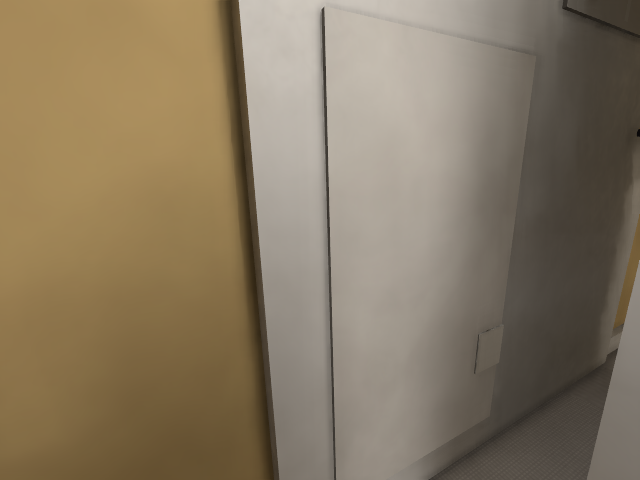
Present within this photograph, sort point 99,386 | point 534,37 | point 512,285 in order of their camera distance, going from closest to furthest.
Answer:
point 99,386, point 534,37, point 512,285

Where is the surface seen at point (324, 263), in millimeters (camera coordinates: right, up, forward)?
(9, -45, 554)

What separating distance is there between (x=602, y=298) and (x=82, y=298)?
1.695 metres

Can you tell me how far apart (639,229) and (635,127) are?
608 mm

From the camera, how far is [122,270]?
0.450 meters

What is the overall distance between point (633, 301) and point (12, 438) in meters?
1.086

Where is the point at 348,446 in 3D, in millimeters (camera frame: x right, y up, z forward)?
(66, -477, 671)

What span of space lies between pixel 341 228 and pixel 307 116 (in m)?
0.203

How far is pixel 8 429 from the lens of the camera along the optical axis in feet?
1.397

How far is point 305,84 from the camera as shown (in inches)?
18.51

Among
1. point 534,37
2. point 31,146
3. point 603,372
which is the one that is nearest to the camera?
point 31,146

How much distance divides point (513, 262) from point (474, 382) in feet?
1.220

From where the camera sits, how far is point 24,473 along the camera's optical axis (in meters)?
0.446

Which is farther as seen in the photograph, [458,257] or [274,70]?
[458,257]

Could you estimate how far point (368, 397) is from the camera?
66.8 centimetres

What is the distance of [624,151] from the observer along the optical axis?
1.015 metres

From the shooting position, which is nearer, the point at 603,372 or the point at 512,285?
the point at 512,285

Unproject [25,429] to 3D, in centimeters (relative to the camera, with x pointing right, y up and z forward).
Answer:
(-44.2, -28.4, 43.5)

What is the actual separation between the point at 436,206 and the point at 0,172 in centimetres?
71.9

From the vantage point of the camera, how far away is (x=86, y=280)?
0.432 m

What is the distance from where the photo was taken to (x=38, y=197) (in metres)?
0.390

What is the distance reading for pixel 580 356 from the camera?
1204 mm

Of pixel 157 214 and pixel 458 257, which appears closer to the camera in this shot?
pixel 157 214
